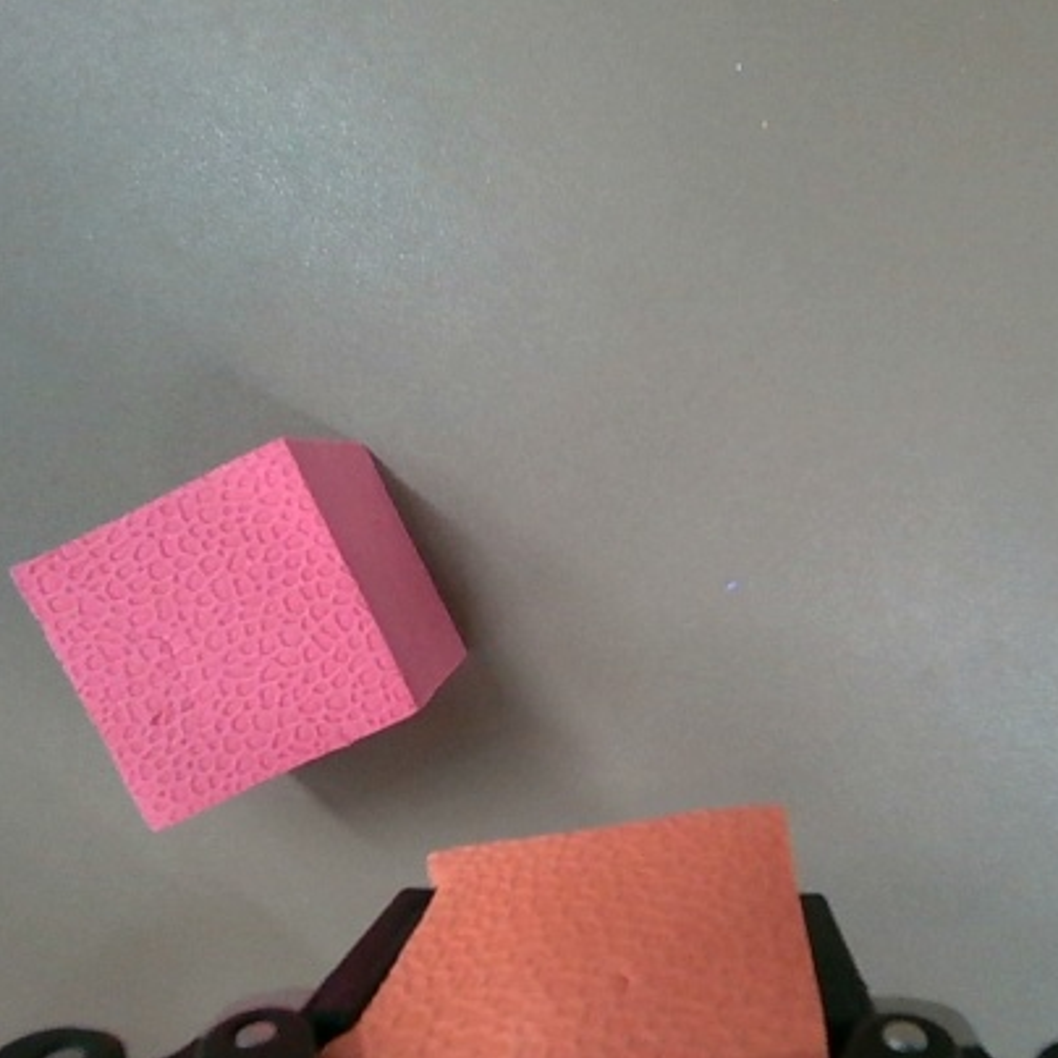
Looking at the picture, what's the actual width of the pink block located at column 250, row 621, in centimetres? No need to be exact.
about 8 cm

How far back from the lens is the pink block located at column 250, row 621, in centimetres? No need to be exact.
about 20 cm

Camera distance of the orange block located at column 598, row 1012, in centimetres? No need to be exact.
about 11 cm

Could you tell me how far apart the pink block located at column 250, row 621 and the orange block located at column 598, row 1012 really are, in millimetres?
about 121 mm

